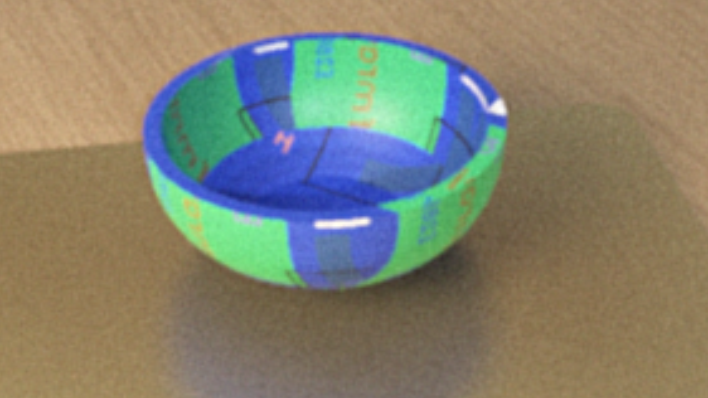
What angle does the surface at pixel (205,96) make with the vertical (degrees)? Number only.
7
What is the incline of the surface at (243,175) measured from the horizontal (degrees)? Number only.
40
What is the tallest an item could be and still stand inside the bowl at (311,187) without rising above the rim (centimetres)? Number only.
3.7
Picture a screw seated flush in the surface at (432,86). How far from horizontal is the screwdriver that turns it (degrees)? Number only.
8
